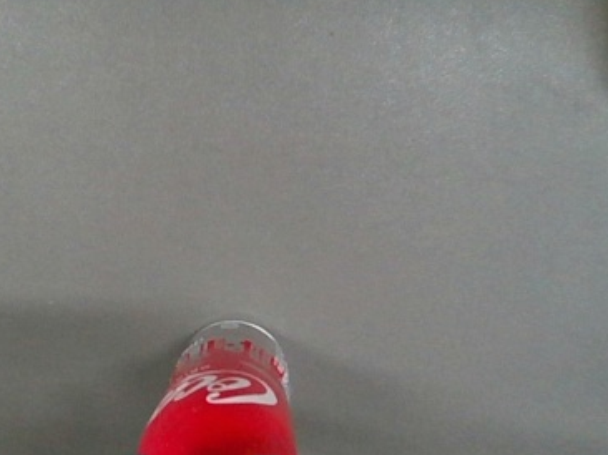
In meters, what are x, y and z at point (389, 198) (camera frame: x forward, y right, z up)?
(0.300, 0.038, 0.013)

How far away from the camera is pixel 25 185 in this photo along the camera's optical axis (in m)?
0.288

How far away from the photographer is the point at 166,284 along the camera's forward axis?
0.296 metres

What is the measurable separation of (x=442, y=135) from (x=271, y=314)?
4.42 inches

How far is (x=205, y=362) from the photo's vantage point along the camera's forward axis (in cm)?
22.2

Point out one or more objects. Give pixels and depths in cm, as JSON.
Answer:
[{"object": "bottle", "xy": [218, 432], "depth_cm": 16.6}]

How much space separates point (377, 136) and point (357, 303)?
7.6 centimetres

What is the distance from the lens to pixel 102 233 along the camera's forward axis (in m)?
0.292

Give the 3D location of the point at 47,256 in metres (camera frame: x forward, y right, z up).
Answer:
(0.291, -0.121, -0.013)

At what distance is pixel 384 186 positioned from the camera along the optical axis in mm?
300

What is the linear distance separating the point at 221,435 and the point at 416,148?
0.177 m

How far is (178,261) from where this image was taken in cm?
29.5

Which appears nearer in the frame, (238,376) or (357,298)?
(238,376)

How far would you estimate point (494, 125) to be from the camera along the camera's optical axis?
11.87 inches

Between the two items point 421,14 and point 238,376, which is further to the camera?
point 421,14

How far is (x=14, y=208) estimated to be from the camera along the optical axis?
11.35 inches

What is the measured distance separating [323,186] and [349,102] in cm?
3.9

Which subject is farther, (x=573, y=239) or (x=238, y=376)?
(x=573, y=239)
